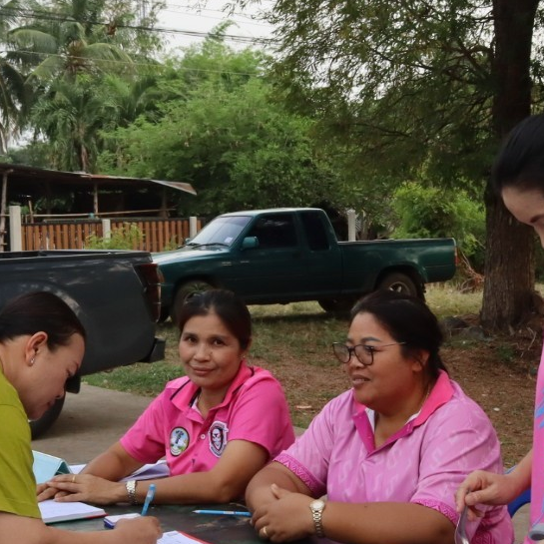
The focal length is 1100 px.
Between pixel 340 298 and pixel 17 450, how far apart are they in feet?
48.7

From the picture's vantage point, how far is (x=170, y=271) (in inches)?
571

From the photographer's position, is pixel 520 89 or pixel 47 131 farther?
pixel 47 131

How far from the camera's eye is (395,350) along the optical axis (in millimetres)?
2830

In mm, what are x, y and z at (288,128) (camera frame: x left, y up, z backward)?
(-428, 3669, -28074)

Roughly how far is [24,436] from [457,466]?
1.08m

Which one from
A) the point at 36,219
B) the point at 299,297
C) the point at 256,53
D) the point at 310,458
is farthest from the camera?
the point at 256,53

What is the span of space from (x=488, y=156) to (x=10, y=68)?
32303 millimetres

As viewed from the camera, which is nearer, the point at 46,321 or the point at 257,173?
the point at 46,321

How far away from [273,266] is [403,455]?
12.9 metres

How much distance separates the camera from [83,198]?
27452 millimetres

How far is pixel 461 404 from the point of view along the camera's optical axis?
9.25 feet

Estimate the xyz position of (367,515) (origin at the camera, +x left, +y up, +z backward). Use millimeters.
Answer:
(-217, -553, -2517)

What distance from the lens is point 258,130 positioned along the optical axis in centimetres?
2803

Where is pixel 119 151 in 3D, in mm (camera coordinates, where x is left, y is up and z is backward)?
(4384, 3467, -31337)

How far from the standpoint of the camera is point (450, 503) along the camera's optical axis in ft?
8.59

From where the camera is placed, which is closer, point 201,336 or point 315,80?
point 201,336

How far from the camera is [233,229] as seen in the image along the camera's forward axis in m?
15.6

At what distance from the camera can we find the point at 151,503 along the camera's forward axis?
3073 mm

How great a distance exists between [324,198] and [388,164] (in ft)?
51.6

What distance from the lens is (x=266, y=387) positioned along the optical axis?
3358mm

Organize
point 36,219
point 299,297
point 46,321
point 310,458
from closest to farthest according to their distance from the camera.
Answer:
point 46,321
point 310,458
point 299,297
point 36,219

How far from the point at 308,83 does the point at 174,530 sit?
384 inches
